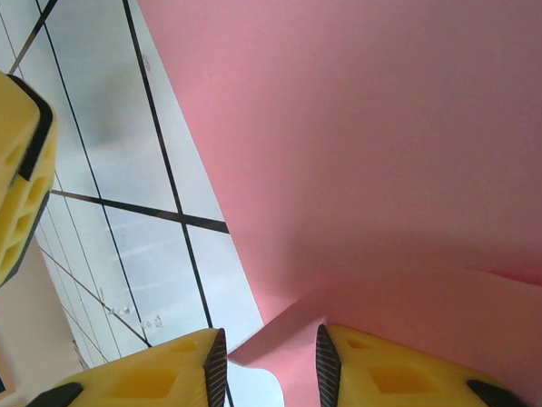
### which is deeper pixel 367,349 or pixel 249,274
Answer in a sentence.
That's pixel 249,274.

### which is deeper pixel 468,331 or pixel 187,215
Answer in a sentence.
That's pixel 187,215.

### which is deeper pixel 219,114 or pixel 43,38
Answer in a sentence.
That's pixel 43,38.

